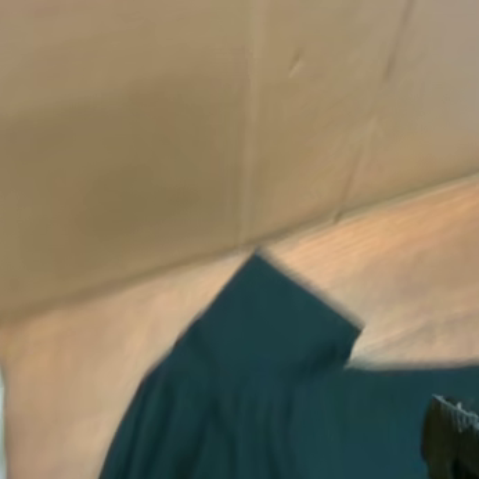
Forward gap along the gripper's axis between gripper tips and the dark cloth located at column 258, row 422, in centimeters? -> 25.4
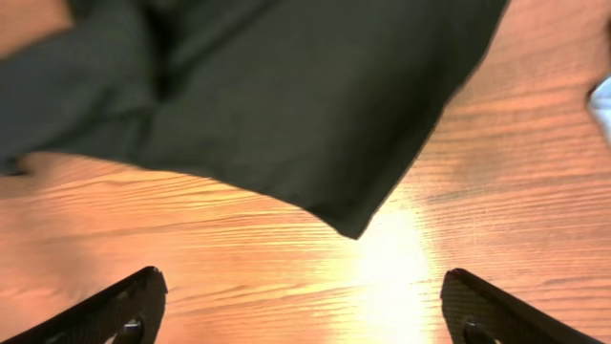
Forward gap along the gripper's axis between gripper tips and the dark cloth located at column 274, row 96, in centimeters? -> 20.3
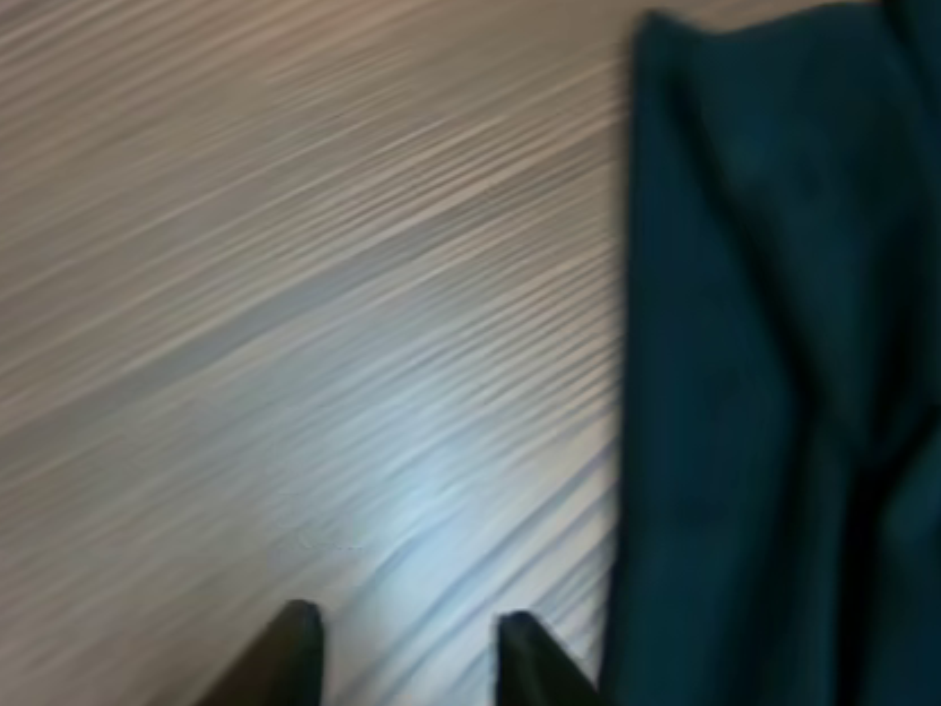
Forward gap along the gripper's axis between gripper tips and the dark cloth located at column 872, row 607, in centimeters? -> 11.4
